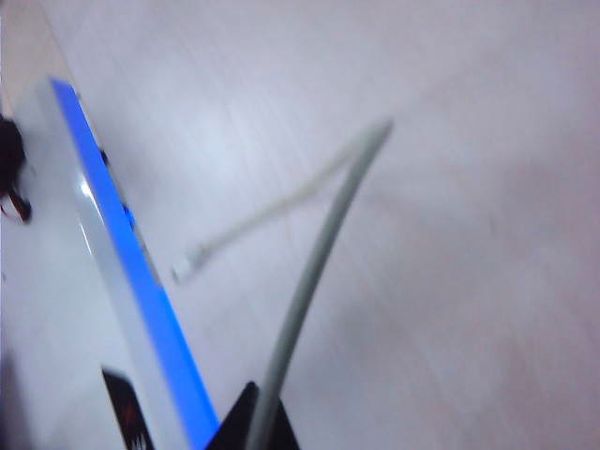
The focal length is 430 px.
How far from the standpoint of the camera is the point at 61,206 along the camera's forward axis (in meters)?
0.346

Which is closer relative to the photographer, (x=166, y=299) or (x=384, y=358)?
(x=384, y=358)

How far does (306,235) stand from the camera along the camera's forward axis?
20.9 cm

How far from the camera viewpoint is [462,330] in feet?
0.547

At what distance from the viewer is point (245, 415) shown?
0.083 meters

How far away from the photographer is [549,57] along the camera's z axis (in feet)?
0.493

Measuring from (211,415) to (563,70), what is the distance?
0.235 metres

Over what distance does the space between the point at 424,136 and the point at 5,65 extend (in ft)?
1.432

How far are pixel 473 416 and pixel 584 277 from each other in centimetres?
6.6

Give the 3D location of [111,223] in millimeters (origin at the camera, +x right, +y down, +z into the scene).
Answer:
(-139, 0, 307)

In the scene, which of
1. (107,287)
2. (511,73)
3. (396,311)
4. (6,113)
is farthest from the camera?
(6,113)

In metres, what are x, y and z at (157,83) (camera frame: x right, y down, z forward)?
(-0.095, -0.090, 0.276)

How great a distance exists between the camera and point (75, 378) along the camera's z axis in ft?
1.064

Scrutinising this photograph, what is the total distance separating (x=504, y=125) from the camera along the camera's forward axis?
0.159m

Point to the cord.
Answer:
(309, 280)

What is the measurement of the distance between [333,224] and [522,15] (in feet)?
0.361

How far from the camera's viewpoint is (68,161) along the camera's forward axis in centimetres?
34.1

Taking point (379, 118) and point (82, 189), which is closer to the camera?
point (379, 118)
